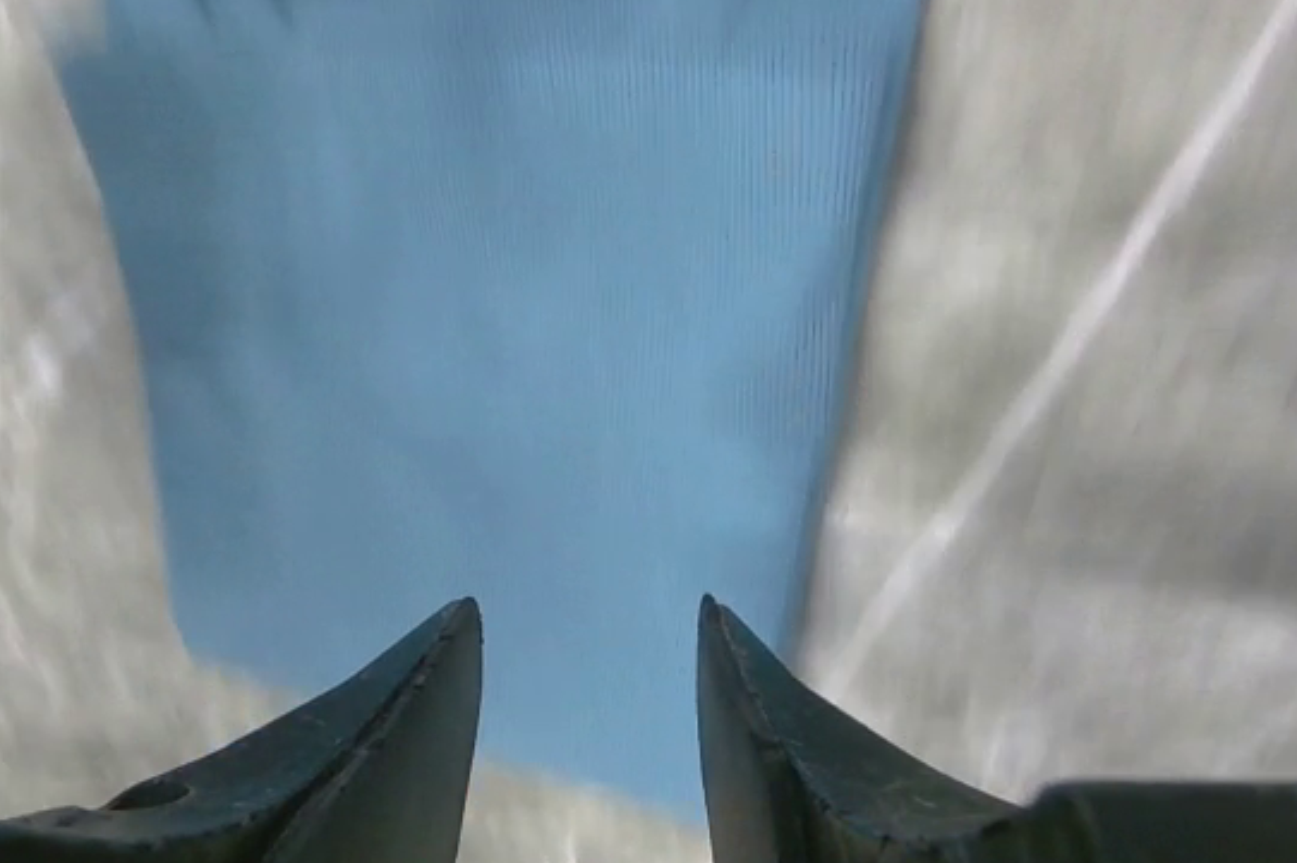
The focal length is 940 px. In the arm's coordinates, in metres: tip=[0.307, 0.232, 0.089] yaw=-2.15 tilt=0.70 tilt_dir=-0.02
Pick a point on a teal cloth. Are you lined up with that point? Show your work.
Teal cloth: at (495, 224)
Spot straight below the gripper: (737, 497)
Gap right in the picture ≈ -0.060 m
Gap up in the picture ≈ 0.060 m
Picture right, in the arm's axes = (cos(yaw), sin(yaw)) = (cos(-2.15), sin(-2.15)) = (-0.547, -0.837)
Picture up, in the arm's axes = (-sin(yaw), cos(yaw)) = (0.837, -0.547)
Move = gap right × picture right + gap up × picture up = -0.060 × (-0.547, -0.837) + 0.060 × (0.837, -0.547) = (0.083, 0.017) m
Target = tip + move = (0.307, 0.232) + (0.083, 0.017) = (0.390, 0.249) m
Distance to move = √(0.083² + 0.017²) = 0.085 m
Lined up (within 0.02 m)? 0.085 ≥ 0.02, so no
